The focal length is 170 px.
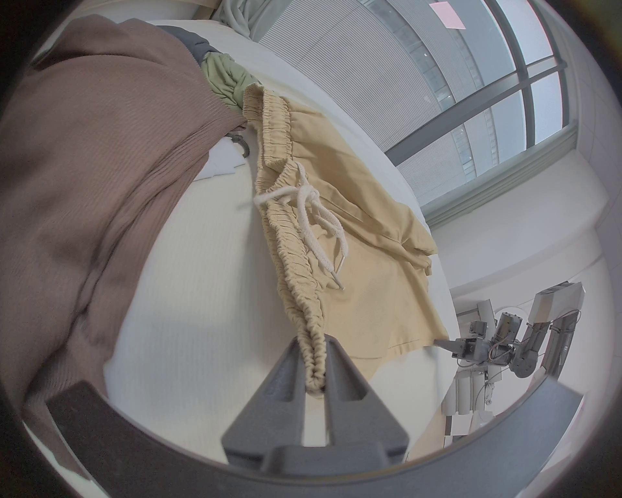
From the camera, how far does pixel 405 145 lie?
45.01 inches

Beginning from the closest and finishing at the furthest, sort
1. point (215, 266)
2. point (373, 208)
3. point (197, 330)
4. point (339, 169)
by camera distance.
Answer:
1. point (197, 330)
2. point (215, 266)
3. point (339, 169)
4. point (373, 208)

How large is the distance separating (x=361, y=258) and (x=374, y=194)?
0.081 metres

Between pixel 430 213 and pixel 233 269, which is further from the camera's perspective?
pixel 430 213

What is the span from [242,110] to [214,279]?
20.8 centimetres

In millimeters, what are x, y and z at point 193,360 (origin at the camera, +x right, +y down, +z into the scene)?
(-65, 62, 71)

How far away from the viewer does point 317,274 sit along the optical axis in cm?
12.1

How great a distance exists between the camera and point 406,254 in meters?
0.265

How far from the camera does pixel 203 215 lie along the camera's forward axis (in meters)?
0.108

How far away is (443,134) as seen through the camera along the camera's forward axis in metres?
0.929

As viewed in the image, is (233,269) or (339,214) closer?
(233,269)

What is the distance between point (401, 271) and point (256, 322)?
0.868ft

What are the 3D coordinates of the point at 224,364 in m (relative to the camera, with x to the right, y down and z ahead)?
(-0.051, 0.068, 0.081)

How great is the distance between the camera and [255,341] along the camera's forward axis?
99 millimetres

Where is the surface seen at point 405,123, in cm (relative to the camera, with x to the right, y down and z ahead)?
(75.7, -100.7, 103.7)

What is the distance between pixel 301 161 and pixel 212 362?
0.605 feet

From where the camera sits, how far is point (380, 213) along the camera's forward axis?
211mm

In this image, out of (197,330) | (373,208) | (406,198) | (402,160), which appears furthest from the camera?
(402,160)

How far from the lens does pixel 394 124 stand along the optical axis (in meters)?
1.061

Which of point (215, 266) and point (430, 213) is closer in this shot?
point (215, 266)

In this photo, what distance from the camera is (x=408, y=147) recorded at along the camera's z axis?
3.669 ft

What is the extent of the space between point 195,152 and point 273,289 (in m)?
0.117

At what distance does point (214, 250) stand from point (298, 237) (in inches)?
2.37
